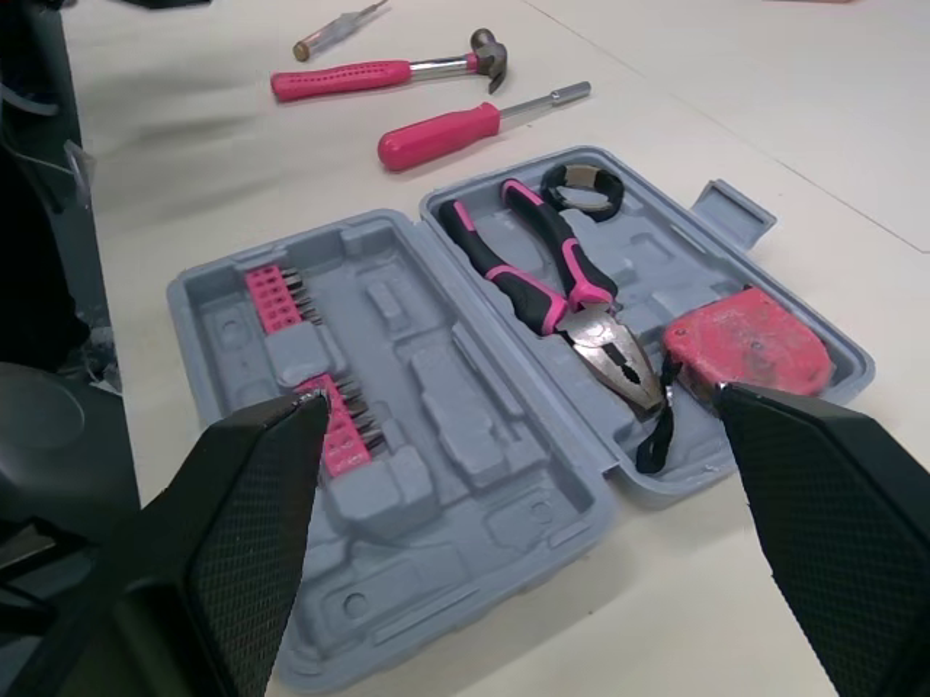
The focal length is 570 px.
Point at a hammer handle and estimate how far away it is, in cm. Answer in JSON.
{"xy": [382, 73], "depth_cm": 44.1}
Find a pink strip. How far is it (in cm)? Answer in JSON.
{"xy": [586, 291], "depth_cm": 25.6}
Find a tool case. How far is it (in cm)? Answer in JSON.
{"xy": [483, 494], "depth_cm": 21.5}
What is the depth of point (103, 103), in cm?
43.3
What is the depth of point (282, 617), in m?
0.077
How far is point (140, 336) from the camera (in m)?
0.278
